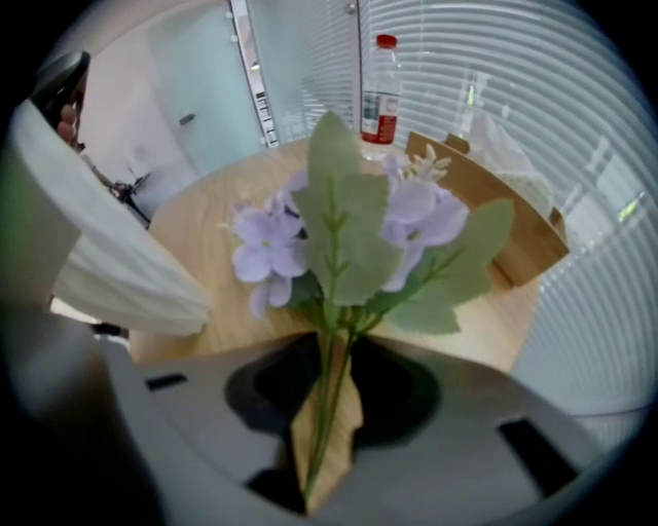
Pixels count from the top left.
estimated 3D distance, the spot at [366, 158] to the spot at [447, 340] ... 12.7in
the spot at [261, 139] z-depth ... 66.8in
sensor-to-spot at [213, 143] distance ... 54.5in
